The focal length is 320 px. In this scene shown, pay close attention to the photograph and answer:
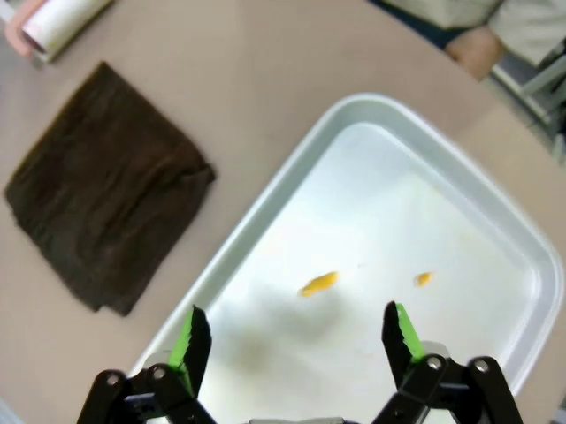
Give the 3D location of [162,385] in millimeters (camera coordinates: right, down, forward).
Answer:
(-37, 51, 84)

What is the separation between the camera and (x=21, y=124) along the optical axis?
9.54 inches

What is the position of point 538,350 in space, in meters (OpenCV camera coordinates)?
(0.261, 0.135, 0.232)

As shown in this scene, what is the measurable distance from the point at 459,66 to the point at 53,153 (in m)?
0.423

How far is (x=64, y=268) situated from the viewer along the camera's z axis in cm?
22.1

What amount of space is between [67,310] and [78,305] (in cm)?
1.3

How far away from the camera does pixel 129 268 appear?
22.8cm

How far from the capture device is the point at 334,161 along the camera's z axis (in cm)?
25.8

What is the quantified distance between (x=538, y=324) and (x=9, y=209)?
540 mm

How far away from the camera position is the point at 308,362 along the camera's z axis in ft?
0.761

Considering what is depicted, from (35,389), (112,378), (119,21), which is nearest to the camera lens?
(112,378)

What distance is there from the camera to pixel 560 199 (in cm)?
28.1

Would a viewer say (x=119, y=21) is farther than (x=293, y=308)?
Yes

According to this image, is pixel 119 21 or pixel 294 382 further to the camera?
pixel 119 21

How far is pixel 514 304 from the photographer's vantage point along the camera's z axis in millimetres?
252

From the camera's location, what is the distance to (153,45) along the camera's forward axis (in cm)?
26.5

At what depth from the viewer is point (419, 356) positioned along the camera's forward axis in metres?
0.089

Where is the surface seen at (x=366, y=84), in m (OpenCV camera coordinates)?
(0.079, -0.126, 0.277)

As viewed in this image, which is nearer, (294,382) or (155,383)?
(155,383)

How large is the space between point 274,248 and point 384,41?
24.0 cm

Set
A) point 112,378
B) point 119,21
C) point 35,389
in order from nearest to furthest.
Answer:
1. point 112,378
2. point 35,389
3. point 119,21

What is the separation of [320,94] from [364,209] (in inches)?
4.32

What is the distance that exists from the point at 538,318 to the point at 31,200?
49.9 centimetres
